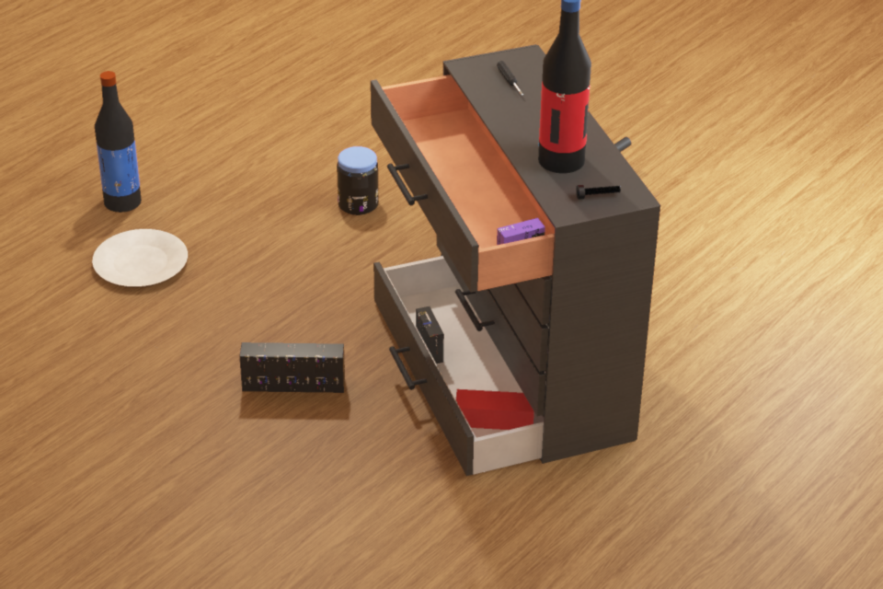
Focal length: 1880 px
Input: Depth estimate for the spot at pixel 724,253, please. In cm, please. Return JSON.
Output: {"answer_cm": 371}
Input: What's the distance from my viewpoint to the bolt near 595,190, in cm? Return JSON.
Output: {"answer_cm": 297}
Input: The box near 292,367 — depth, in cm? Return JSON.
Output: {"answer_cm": 333}
